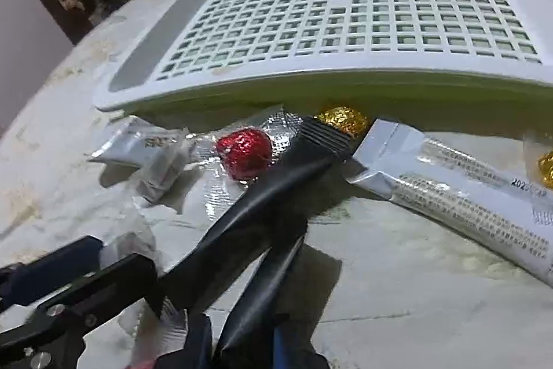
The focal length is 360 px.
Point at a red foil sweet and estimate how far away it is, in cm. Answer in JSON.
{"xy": [244, 150], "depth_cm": 15.8}
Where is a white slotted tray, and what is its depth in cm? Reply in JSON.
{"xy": [388, 6], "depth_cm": 19.3}
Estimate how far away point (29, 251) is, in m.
0.210
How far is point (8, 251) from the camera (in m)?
0.222
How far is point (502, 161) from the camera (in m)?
0.120
